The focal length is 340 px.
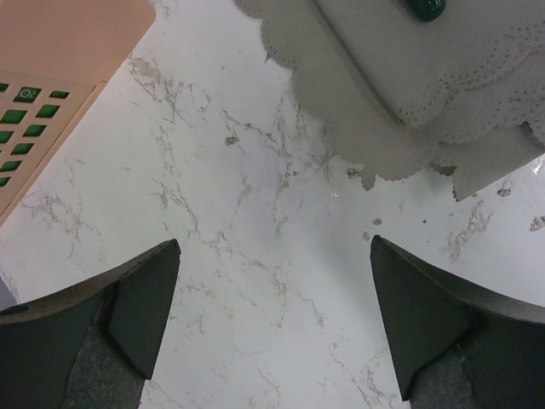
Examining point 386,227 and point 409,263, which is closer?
point 409,263

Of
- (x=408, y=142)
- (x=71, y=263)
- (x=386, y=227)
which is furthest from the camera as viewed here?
(x=71, y=263)

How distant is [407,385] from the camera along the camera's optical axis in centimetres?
10.8

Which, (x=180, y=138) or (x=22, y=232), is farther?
(x=22, y=232)

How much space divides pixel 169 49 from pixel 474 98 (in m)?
0.193

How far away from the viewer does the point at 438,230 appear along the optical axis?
199mm

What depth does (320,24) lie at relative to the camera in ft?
0.623

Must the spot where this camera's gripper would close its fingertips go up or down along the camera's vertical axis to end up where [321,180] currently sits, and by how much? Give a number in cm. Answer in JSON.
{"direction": "up", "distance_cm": 3.5}

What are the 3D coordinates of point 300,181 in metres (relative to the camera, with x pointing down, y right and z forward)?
(-0.016, 0.015, 0.220)

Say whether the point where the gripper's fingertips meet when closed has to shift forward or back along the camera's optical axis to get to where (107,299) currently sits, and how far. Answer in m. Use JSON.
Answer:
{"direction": "back", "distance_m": 0.063}

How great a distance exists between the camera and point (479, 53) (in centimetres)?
16.7

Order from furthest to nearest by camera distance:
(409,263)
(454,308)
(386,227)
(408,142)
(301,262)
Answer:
(301,262)
(386,227)
(408,142)
(409,263)
(454,308)

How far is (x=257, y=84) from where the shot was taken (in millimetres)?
215

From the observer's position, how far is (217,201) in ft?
0.790

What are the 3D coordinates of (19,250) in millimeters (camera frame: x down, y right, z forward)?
(42, -246, 315)

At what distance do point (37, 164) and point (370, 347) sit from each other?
0.983 feet

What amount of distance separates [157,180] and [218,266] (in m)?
0.080

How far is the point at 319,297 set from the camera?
23.2cm

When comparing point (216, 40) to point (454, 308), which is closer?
point (454, 308)

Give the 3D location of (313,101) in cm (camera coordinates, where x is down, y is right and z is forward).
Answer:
(-6.3, 2.2, 20.3)

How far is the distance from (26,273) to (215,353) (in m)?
0.205

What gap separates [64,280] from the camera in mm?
305

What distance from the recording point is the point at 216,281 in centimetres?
25.5

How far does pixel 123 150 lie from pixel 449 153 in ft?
0.738

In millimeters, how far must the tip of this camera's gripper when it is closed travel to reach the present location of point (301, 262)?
86

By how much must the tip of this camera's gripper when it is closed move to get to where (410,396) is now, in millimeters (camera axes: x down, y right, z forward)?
(43, 45, -43)

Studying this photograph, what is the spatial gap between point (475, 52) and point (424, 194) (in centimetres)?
7.9
